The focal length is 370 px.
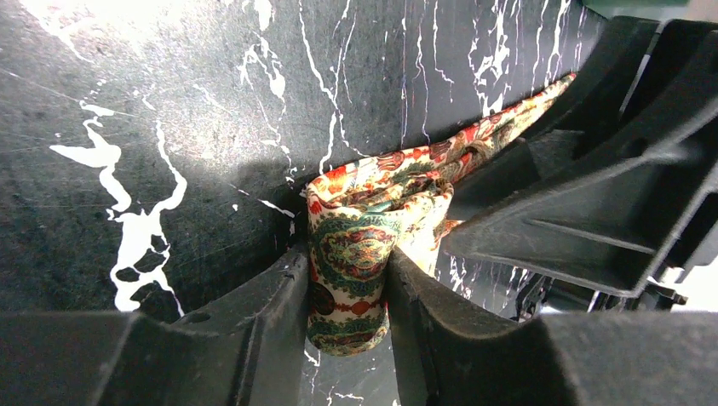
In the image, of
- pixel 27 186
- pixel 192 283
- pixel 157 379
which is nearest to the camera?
pixel 157 379

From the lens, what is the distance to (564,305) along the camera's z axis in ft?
1.64

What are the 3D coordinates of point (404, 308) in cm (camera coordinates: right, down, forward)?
(1.2, 2.7, 9.4)

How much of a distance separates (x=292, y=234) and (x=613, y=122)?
0.517ft

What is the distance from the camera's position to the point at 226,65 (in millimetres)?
107

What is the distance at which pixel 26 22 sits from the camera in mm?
74

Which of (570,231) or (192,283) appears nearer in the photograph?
(192,283)

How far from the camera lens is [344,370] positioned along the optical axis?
207 millimetres

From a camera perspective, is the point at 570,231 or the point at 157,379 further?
the point at 570,231

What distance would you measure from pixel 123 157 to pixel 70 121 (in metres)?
0.01

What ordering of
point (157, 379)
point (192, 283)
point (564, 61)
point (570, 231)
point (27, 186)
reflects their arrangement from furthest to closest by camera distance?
point (564, 61)
point (570, 231)
point (192, 283)
point (27, 186)
point (157, 379)

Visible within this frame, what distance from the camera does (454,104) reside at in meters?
0.21

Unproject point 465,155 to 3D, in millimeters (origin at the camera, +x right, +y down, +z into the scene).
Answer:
(60, -27, 210)

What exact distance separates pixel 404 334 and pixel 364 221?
0.04 m

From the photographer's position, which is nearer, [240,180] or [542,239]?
[240,180]

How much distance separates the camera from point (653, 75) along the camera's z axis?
157mm

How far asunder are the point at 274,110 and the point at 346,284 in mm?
63

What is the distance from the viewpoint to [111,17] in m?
0.08

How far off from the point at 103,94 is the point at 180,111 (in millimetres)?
19

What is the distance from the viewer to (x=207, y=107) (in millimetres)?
107

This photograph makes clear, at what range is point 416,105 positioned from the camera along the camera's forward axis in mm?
180

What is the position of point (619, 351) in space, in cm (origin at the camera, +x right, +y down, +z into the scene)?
(2.2, 1.3, 3.1)

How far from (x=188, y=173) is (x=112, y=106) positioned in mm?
26
